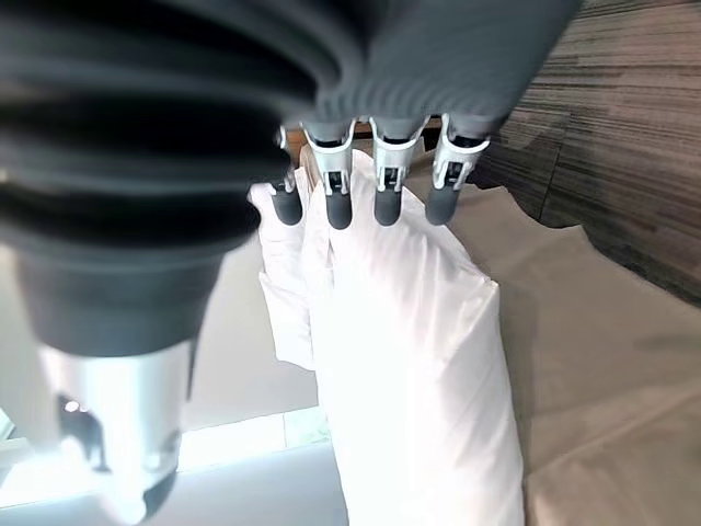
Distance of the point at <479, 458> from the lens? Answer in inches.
About 12 in.
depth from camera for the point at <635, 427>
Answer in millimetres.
About 278 mm.
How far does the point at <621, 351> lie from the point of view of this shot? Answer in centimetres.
About 32 cm.
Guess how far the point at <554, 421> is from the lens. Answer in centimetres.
About 29 cm.
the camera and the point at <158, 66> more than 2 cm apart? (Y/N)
Y.
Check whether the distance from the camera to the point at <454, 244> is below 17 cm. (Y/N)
N.
